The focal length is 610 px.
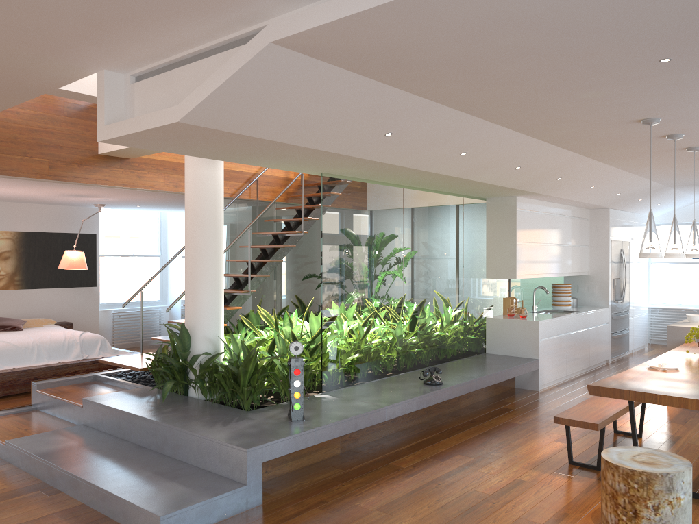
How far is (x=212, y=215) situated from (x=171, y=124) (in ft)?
6.04

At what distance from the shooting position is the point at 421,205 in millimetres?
6361

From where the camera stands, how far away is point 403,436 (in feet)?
17.1

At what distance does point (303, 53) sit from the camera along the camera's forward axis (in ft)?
9.69

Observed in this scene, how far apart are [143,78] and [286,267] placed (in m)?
4.62

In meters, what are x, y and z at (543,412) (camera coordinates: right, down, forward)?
(1.92, 1.49, 6.02)

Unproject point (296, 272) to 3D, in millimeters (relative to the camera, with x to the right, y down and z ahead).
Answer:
(-732, 151, 8381)

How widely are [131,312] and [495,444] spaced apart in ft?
23.8

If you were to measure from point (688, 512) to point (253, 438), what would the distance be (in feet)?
8.28

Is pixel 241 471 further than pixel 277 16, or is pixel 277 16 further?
pixel 241 471

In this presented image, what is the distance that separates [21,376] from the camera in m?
6.77

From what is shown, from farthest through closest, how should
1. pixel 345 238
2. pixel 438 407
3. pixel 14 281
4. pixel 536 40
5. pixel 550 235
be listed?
pixel 14 281, pixel 550 235, pixel 438 407, pixel 345 238, pixel 536 40

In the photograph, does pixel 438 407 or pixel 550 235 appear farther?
pixel 550 235

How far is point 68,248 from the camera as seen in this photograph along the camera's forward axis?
945 cm

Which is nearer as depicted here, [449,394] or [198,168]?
[198,168]

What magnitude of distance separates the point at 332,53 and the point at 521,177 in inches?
142

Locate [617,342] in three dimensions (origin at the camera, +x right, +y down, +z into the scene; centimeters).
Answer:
(402, 120, 912)

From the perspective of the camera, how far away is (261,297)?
25.9 feet

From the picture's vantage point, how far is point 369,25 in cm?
260

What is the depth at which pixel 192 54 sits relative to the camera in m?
3.44

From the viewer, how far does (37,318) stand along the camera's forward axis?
335 inches

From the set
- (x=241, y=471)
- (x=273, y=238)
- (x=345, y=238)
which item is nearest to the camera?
(x=241, y=471)

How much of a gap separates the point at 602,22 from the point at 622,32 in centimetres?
18
